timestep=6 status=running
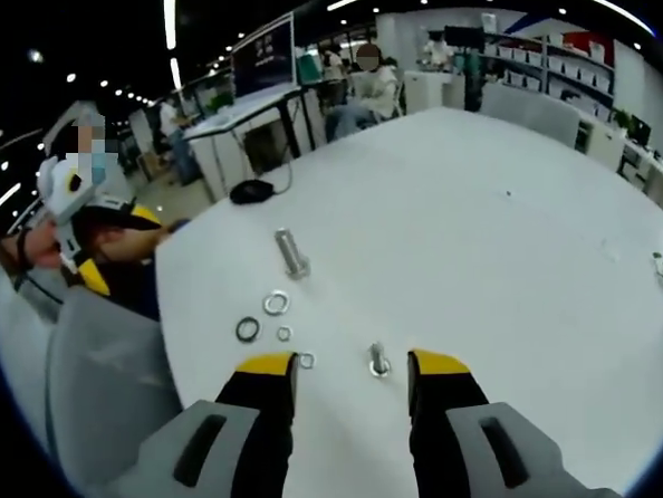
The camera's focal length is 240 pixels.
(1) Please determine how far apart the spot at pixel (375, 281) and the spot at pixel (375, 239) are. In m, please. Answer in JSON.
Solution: {"estimate_m": 0.074}
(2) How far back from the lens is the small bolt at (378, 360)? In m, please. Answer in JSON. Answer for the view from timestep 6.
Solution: {"estimate_m": 0.179}
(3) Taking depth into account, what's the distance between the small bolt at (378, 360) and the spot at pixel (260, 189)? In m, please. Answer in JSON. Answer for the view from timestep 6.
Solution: {"estimate_m": 0.412}
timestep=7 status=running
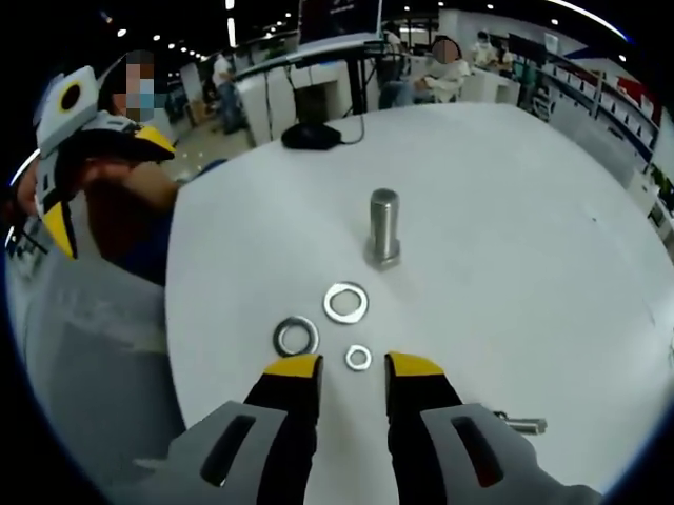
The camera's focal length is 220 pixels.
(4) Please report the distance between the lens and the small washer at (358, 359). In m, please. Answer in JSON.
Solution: {"estimate_m": 0.145}
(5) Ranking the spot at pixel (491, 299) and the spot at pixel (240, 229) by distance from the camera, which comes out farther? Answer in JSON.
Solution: {"estimate": "spot at pixel (240, 229)"}
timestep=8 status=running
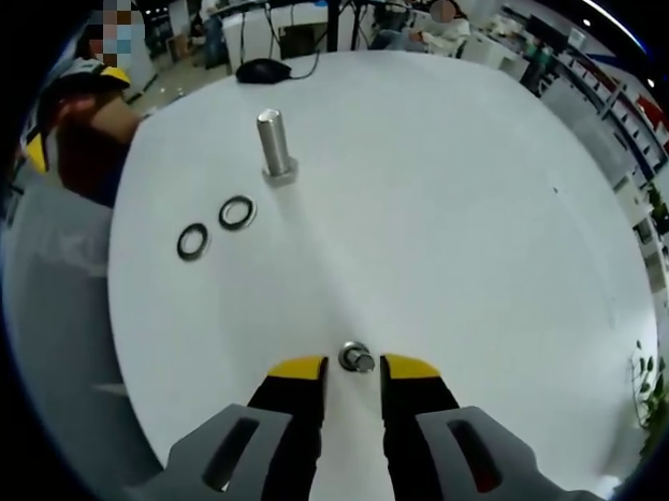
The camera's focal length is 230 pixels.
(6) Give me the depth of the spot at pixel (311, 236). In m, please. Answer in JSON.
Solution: {"estimate_m": 0.176}
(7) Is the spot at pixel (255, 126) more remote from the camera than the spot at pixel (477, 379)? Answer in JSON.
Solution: {"estimate": true}
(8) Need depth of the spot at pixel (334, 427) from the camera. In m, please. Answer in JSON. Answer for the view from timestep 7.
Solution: {"estimate_m": 0.116}
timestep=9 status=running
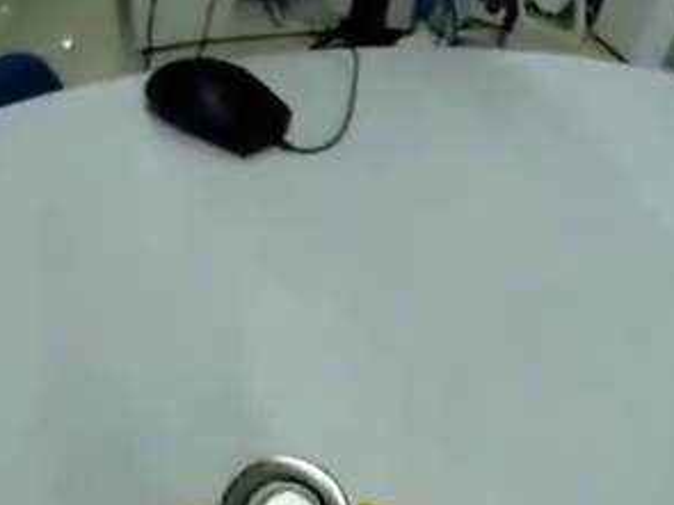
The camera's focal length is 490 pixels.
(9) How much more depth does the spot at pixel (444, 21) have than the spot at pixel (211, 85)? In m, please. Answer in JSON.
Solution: {"estimate_m": 1.405}
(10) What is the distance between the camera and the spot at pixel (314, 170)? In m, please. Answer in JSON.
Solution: {"estimate_m": 0.307}
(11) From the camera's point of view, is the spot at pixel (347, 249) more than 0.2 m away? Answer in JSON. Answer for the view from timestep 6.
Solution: {"estimate": true}
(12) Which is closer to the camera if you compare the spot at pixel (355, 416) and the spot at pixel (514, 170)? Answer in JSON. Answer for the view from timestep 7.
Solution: {"estimate": "spot at pixel (355, 416)"}
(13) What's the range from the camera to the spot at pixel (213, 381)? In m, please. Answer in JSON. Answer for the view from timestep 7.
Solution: {"estimate_m": 0.138}
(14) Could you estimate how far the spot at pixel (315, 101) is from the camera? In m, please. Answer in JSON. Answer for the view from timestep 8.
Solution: {"estimate_m": 0.261}
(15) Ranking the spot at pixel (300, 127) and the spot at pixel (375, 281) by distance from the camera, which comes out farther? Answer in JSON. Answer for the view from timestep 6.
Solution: {"estimate": "spot at pixel (300, 127)"}
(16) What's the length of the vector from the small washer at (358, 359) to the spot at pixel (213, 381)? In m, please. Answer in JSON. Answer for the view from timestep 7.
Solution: {"estimate_m": 0.121}
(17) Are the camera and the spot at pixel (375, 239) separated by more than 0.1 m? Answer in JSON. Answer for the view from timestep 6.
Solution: {"estimate": true}
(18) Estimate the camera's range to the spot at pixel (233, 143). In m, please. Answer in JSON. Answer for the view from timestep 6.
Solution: {"estimate_m": 1.801}
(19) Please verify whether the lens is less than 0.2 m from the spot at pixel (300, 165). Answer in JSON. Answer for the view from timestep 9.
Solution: {"estimate": false}
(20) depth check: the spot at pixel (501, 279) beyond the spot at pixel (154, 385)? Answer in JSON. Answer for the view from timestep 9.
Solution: {"estimate": true}
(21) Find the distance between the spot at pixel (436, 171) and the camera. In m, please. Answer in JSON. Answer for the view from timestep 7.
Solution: {"estimate_m": 0.270}
